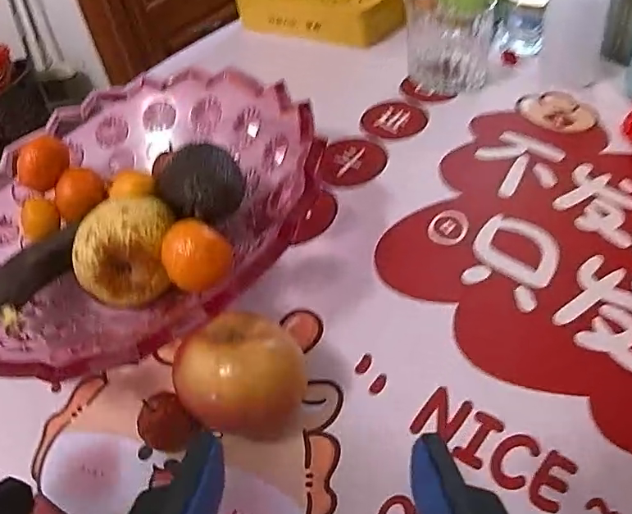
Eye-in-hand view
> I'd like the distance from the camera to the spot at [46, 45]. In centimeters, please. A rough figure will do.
Around 124 centimeters
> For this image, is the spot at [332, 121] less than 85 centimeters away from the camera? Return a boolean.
True
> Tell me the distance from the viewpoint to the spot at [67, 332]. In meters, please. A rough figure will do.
Around 0.28 meters
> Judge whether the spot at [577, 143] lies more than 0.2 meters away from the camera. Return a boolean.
True
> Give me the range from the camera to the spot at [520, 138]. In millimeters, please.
Around 390 millimeters
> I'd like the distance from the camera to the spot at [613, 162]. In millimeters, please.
Around 364 millimeters
